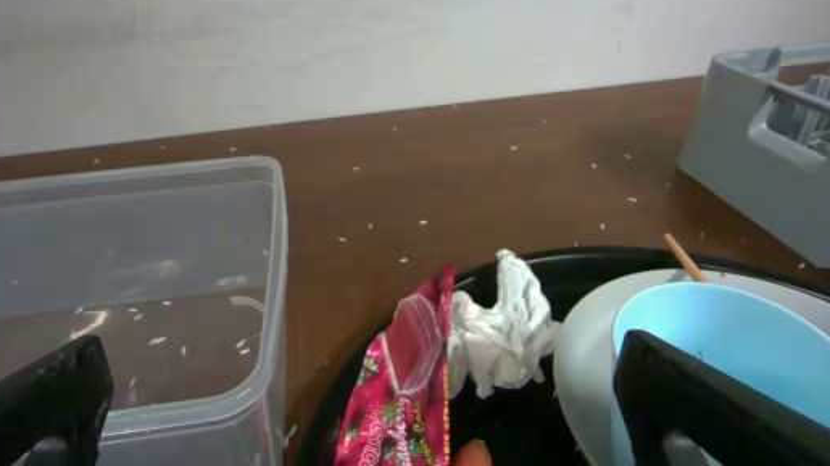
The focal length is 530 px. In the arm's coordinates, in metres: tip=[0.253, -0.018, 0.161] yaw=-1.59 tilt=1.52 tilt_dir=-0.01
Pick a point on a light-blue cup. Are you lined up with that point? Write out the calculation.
Light-blue cup: pixel (722, 323)
Where the gripper would land, going straight down: below the picture
Error right in the picture ≈ 0.140 m
Error up in the picture ≈ 0.089 m
Picture right, in the arm's axes = (cos(yaw), sin(yaw)) = (cos(-1.59), sin(-1.59)) = (-0.019, -1.000)
Picture up, in the arm's axes = (-sin(yaw), cos(yaw)) = (1.000, -0.019)
Move = error right * picture right + error up * picture up = 0.140 * (-0.019, -1.000) + 0.089 * (1.000, -0.019) = (0.086, -0.142) m
New position = tip + move = (0.253, -0.018) + (0.086, -0.142) = (0.339, -0.160) m
Distance to move = sqrt(0.086^2 + (-0.142)^2) = 0.166 m
Lined up (within 0.02 m)? 0.166 >= 0.02, so no
